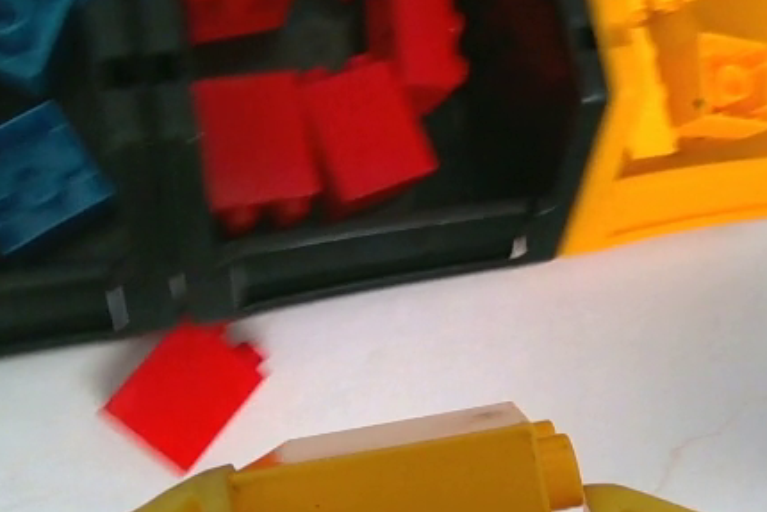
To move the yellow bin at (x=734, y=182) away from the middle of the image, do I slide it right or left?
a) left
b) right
b) right
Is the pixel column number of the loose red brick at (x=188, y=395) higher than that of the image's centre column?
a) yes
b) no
b) no
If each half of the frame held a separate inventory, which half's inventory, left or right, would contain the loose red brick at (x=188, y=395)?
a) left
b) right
a) left
